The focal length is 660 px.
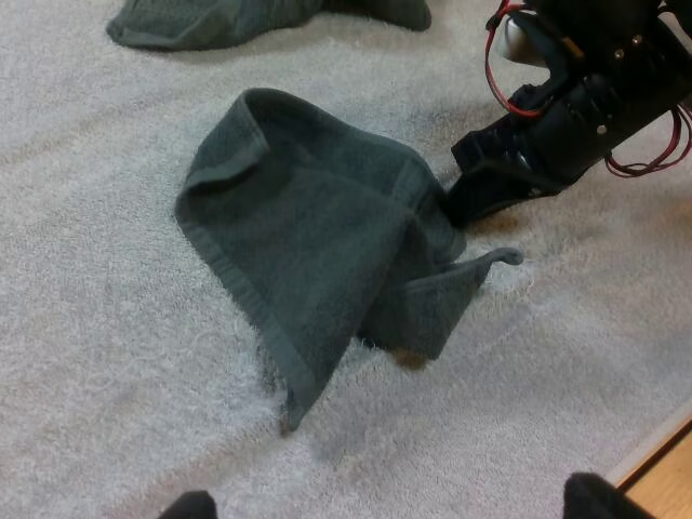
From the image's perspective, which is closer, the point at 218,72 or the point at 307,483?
the point at 307,483

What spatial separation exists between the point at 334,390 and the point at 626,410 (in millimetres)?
188

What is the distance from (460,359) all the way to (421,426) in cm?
5.3

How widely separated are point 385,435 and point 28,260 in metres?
0.216

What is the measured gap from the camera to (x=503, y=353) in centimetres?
41.5

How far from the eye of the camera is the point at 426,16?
556 millimetres

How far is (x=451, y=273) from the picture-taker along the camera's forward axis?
0.405m

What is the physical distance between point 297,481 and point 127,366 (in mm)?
107

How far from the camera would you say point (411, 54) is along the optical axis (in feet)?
1.770

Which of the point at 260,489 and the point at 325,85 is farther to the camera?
the point at 325,85

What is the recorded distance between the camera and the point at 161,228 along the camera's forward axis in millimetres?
392

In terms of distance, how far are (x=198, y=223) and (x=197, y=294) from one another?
48 mm

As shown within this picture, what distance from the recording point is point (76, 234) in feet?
1.229

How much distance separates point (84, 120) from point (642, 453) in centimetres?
40.0

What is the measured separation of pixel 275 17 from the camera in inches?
19.80

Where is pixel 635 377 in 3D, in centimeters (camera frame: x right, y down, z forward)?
(17.9, 7.0, 43.2)

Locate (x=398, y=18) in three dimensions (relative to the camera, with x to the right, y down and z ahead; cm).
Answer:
(3.1, -20.8, 54.8)

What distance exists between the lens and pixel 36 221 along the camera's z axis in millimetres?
371

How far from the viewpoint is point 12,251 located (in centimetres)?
35.8

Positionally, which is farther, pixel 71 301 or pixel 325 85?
pixel 325 85

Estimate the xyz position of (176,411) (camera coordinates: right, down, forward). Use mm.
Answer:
(-95, 73, 341)
